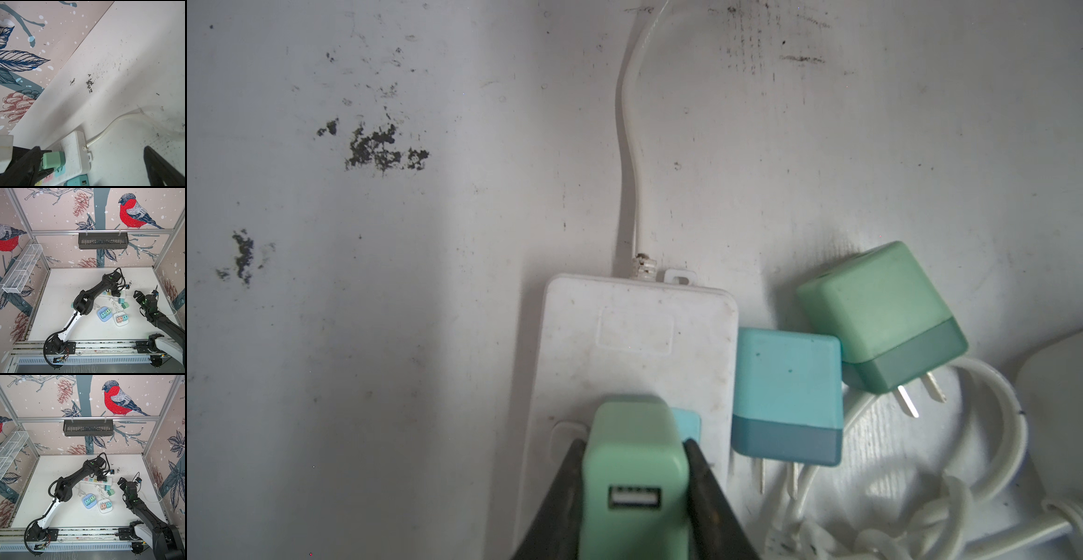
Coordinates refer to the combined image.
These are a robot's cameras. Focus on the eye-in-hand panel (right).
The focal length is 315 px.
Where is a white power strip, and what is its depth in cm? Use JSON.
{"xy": [632, 339], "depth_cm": 12.2}
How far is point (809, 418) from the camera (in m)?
0.119
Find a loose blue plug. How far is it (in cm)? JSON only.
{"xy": [787, 387], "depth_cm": 12.1}
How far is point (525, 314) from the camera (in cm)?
15.7
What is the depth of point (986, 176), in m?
0.149
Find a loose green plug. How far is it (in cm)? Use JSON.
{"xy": [876, 311], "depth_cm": 12.4}
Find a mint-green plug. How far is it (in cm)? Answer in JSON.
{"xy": [635, 466], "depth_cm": 7.3}
